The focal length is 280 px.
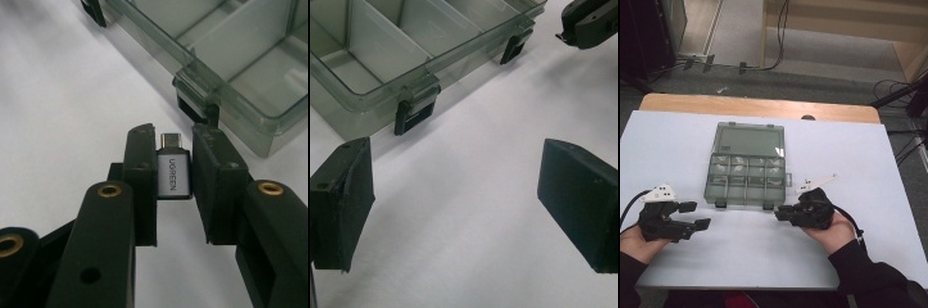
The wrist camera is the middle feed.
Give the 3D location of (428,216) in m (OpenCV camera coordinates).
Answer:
(-0.018, 0.031, 0.138)

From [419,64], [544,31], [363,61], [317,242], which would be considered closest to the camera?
[317,242]

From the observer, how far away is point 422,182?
0.480ft

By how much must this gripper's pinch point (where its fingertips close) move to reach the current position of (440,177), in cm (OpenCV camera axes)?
(-0.9, 0.7, 3.9)

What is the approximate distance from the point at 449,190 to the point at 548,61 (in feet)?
0.569

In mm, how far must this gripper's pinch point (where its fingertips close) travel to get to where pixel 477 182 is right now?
50

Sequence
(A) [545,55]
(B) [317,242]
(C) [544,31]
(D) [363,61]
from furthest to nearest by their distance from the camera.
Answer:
(C) [544,31] > (A) [545,55] > (D) [363,61] > (B) [317,242]

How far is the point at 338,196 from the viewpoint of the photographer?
0.226ft

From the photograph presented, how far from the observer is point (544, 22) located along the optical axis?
302mm

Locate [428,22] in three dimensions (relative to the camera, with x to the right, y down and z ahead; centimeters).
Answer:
(-2.4, -8.9, 18.6)

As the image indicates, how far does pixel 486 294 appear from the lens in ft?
0.423

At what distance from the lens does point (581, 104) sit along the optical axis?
243mm

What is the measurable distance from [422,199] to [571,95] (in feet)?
0.549

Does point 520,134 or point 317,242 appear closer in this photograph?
point 317,242

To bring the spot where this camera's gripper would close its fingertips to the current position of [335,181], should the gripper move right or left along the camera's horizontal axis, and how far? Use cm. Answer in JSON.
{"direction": "left", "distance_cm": 2.9}

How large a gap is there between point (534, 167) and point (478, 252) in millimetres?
70

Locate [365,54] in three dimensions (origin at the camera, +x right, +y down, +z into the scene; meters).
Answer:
(-0.061, -0.062, 0.166)

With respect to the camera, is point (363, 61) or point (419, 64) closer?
point (419, 64)

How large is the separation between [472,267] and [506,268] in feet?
0.060

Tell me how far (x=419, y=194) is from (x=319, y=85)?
0.239 feet

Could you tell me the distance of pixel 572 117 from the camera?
228mm

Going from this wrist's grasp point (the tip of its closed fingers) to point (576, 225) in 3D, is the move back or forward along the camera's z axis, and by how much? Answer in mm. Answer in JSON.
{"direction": "back", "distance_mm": 34}

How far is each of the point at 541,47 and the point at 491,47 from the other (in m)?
0.090

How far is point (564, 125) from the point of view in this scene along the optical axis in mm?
220

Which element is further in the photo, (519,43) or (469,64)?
(519,43)

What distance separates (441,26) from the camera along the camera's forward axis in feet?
0.597

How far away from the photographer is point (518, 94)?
21.9cm
